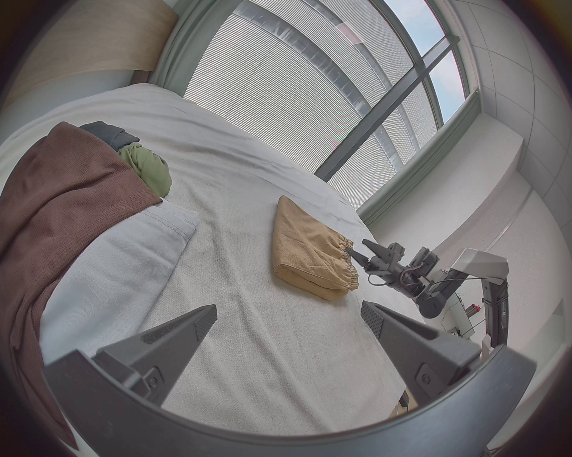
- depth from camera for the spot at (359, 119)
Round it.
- About 118 centimeters
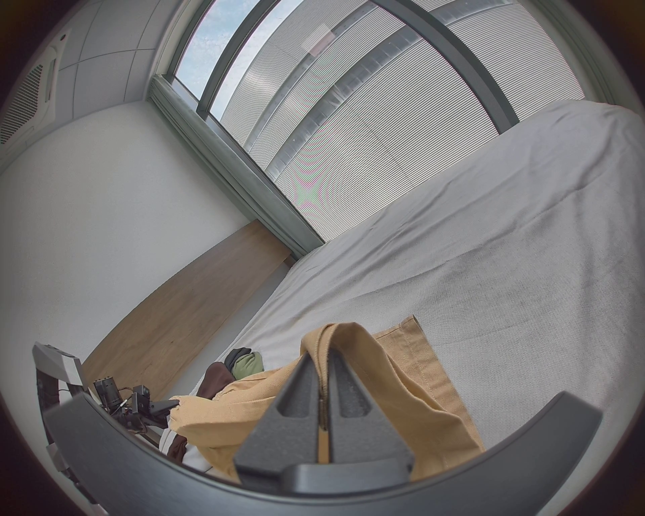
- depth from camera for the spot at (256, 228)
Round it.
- About 127 centimeters
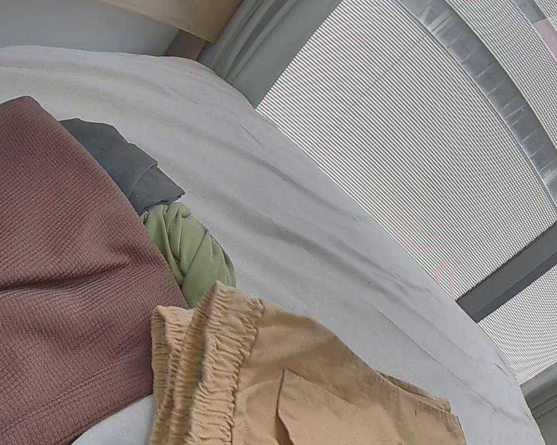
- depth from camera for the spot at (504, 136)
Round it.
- About 104 centimeters
